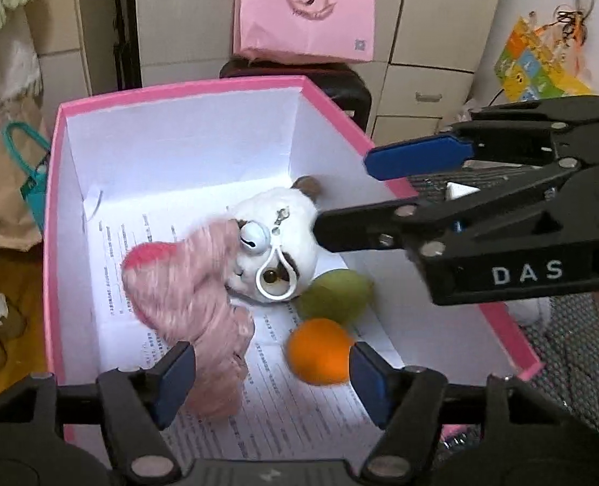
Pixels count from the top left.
pixel 477,137 depth (from camera):
177 millimeters
distance from pixel 354,23 to pixel 475,67:
563 millimeters
pixel 422,127 camera distance:
1291 millimeters
pixel 499,349 range from camera:
181 millimeters
pixel 48,192 observed depth:
185 millimeters
